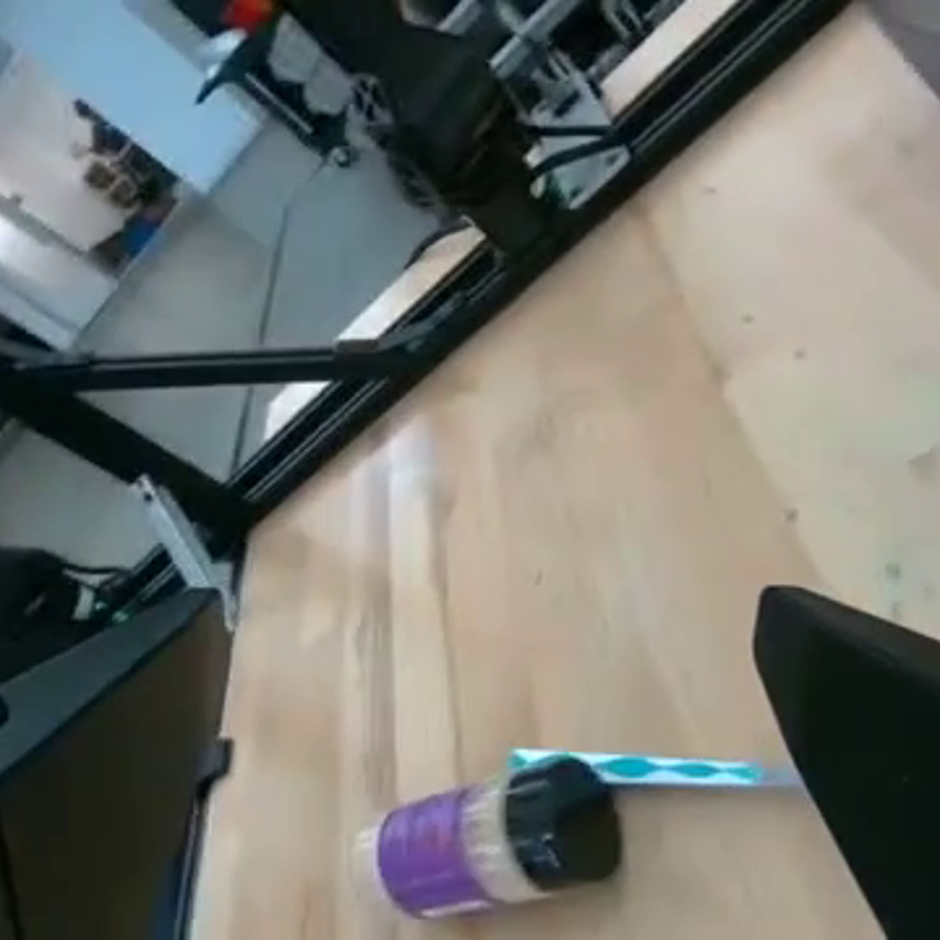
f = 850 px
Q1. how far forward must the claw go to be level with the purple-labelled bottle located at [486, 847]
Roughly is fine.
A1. 0.15 meters.

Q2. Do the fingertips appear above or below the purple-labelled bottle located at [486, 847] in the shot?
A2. Above.

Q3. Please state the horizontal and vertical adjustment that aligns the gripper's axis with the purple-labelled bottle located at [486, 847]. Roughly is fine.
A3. Right by 0.02 meters, then down by 0.18 meters.

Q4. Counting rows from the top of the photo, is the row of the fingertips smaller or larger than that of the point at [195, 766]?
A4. Smaller.

